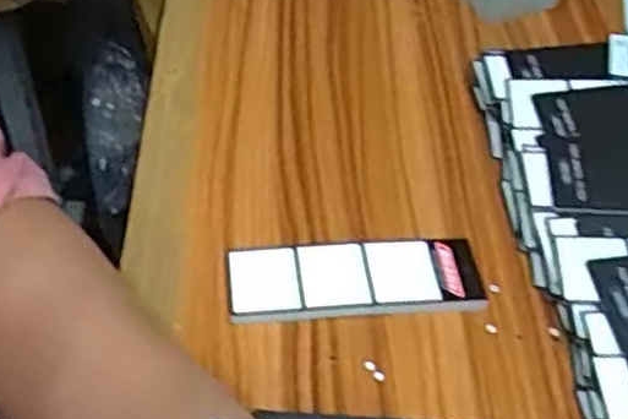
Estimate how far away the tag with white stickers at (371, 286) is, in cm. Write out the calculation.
Opposite edges: (228, 287), (478, 271)
Real size ~ 11.9 cm
Size in pixels = sqrt((478 - 228)**2 + (287 - 271)**2) = 251 px
Focal length ~ 840 px
Distance from the camera = focal length * real size / size in pixels = 840 * 11.9 / 251 = 39.8 cm
